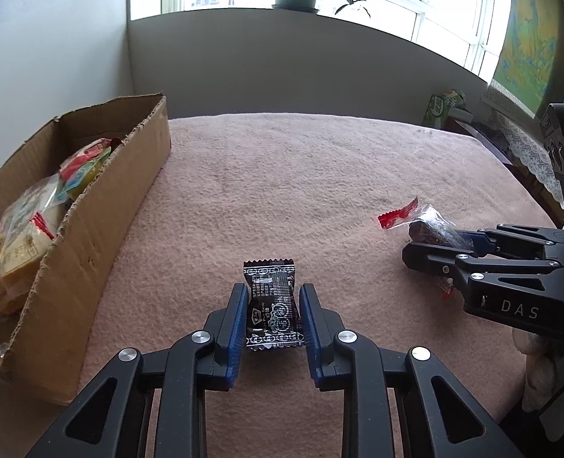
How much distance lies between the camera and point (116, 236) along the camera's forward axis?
13.7 centimetres

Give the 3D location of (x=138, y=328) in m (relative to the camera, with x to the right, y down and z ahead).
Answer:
(-0.080, 0.056, 0.112)

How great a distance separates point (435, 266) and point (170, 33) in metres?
0.79

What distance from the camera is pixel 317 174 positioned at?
0.23 metres

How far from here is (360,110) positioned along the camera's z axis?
0.80 meters

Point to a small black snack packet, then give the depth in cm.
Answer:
[272, 305], 11.6 cm

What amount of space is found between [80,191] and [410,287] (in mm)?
212

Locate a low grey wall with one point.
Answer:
(278, 75)

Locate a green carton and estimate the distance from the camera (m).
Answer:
(443, 108), 0.744 m

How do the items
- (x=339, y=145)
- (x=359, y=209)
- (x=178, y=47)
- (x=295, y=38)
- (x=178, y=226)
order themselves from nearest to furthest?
(x=178, y=226), (x=359, y=209), (x=339, y=145), (x=178, y=47), (x=295, y=38)

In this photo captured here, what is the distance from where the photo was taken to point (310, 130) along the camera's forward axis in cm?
29.4

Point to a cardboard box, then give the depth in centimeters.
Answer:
(91, 217), 10.3 centimeters

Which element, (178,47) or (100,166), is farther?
(178,47)

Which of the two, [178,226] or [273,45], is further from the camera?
[273,45]

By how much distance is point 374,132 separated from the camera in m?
0.32

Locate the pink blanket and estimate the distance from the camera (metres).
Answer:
(298, 185), 0.214 metres

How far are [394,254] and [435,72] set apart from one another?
100.3 centimetres

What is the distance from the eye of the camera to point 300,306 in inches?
4.28

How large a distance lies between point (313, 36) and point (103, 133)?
0.67 meters

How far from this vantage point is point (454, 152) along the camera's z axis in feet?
1.10

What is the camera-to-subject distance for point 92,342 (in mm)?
99

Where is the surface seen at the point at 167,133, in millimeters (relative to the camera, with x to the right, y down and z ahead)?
(-112, -94, 210)
